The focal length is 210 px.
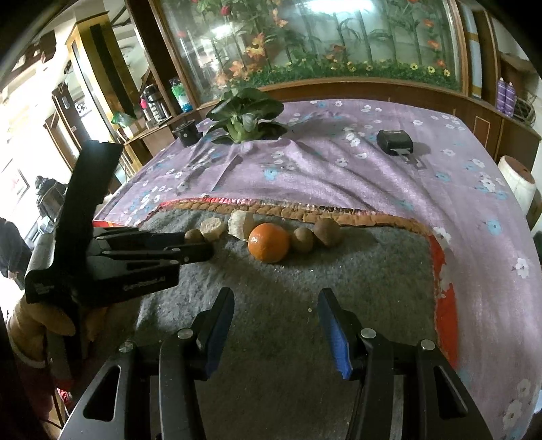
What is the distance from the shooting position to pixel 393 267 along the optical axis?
0.15 meters

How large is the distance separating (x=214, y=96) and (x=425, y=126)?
4.605 feet

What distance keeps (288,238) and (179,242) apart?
0.12 meters

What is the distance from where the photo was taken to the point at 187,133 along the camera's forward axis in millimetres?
483

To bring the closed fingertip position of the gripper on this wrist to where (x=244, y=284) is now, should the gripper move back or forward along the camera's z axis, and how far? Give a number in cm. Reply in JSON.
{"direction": "forward", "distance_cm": 4.7}

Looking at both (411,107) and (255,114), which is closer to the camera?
(255,114)

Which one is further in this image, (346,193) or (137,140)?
(137,140)

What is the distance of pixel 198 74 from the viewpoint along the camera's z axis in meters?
1.07

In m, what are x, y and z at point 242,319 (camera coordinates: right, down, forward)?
(-0.025, 0.062, 0.156)

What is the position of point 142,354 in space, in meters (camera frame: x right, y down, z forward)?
(-0.051, 0.044, 0.061)

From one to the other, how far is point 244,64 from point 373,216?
1.35 metres

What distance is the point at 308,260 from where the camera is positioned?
0.17 metres

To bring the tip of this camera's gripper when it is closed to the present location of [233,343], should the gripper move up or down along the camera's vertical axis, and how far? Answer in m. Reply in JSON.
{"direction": "down", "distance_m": 0.042}

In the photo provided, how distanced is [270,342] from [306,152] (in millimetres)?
257

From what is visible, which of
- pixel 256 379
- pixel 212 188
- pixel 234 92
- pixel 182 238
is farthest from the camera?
pixel 234 92

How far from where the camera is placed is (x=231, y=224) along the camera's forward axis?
0.635ft

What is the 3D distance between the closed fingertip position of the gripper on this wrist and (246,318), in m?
0.04

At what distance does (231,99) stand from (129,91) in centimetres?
217.1

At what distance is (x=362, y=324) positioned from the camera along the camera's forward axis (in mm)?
129

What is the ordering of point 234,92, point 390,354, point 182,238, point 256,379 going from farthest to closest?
point 234,92
point 182,238
point 256,379
point 390,354

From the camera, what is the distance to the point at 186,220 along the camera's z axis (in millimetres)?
246

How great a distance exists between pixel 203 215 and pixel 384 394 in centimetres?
25.0

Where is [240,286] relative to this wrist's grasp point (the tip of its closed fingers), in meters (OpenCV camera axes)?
(-0.030, 0.003, 0.047)

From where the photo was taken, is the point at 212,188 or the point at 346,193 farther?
the point at 212,188

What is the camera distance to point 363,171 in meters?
0.24

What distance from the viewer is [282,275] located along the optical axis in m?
0.17

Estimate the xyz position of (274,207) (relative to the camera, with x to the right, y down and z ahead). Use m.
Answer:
(0.001, -0.035, 0.220)
